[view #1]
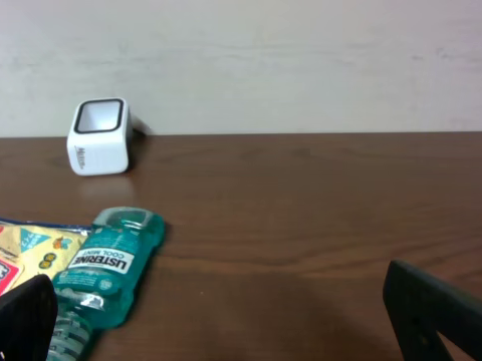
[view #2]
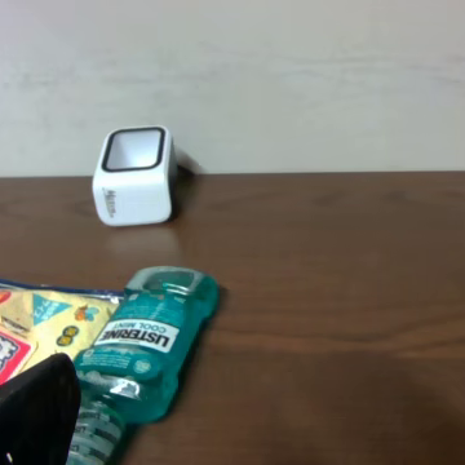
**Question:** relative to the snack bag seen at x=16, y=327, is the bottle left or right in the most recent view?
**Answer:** right

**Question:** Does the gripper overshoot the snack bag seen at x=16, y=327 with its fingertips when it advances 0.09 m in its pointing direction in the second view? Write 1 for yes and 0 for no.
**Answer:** 0

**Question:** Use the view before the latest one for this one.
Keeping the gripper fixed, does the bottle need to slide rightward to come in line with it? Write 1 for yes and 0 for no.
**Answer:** 1

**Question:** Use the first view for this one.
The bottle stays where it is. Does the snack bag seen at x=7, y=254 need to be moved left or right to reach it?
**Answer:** right

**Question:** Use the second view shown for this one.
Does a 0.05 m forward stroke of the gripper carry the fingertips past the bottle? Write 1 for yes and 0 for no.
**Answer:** 0

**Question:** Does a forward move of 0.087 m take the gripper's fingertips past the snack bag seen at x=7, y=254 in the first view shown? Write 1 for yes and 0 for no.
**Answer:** 0

